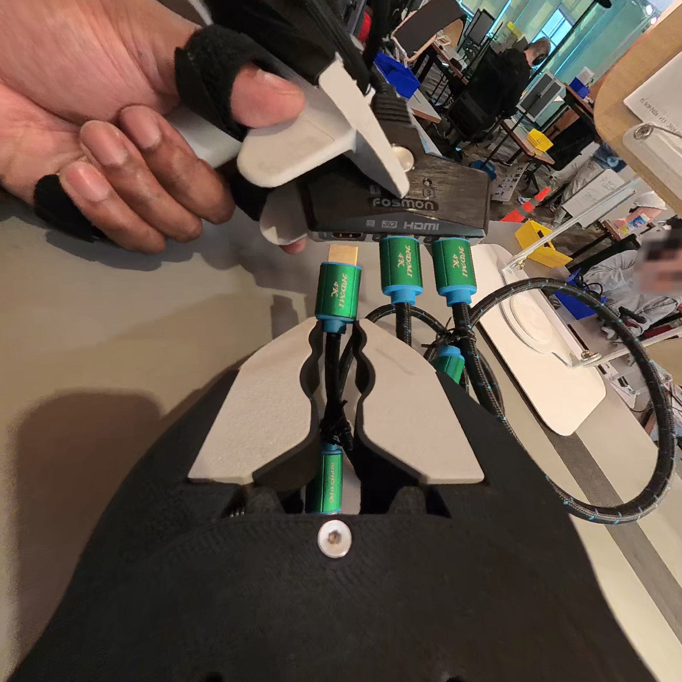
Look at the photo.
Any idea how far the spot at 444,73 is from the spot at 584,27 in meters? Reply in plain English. The estimated distance from the spot at 584,27 to the spot at 444,73 is 2.56 meters.
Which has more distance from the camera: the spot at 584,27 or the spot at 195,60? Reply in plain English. For the spot at 195,60 versus the spot at 584,27, the deeper object is the spot at 584,27.
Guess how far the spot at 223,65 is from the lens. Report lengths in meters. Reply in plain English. As far as I can tell, the spot at 223,65 is 0.10 meters from the camera.
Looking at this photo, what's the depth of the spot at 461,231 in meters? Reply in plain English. The spot at 461,231 is at a depth of 0.14 meters.
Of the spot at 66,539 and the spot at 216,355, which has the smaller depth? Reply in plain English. Between the spot at 66,539 and the spot at 216,355, the one closer to the camera is the spot at 66,539.
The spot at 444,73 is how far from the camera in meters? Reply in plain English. The distance between the lens and the spot at 444,73 is 3.66 meters.
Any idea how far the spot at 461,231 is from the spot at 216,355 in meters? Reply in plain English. The distance of the spot at 461,231 from the spot at 216,355 is about 0.14 meters.
